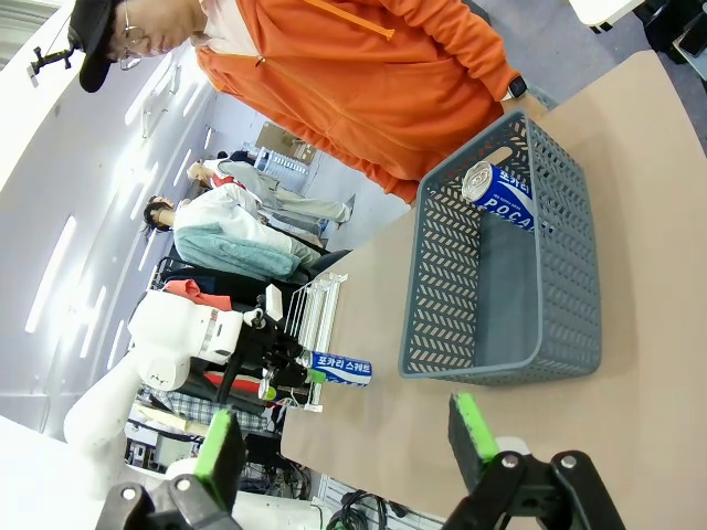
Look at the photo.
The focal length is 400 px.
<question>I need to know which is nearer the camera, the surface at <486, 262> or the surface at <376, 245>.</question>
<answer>surface at <486, 262></answer>
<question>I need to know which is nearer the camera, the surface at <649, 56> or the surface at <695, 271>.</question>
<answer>surface at <695, 271></answer>
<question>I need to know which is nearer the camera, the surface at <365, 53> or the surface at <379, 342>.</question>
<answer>surface at <365, 53></answer>
